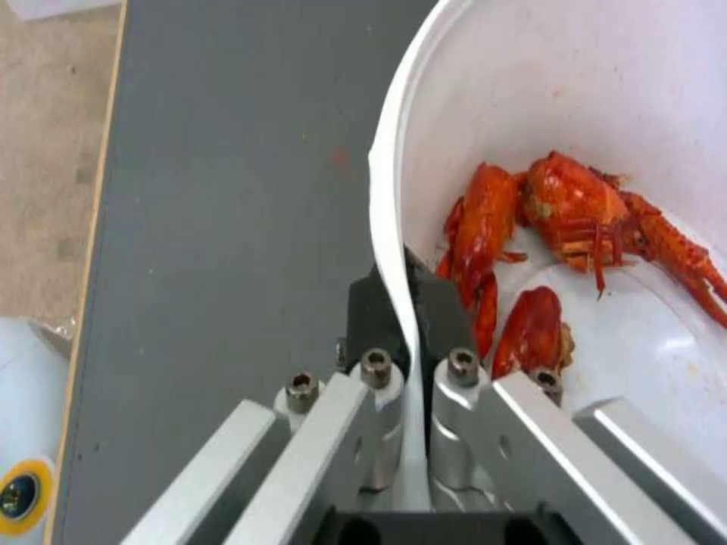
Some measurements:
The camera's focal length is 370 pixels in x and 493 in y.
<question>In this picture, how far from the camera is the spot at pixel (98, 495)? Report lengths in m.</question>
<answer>0.14 meters</answer>
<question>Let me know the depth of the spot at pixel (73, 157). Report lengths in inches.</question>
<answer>42 inches</answer>
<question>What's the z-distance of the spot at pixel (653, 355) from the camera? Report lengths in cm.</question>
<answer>17 centimeters</answer>
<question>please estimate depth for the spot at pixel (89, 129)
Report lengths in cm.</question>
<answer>110 centimeters</answer>
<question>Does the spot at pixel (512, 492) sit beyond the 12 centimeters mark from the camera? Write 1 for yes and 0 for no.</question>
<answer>0</answer>
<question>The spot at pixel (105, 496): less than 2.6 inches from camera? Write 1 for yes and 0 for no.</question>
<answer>0</answer>
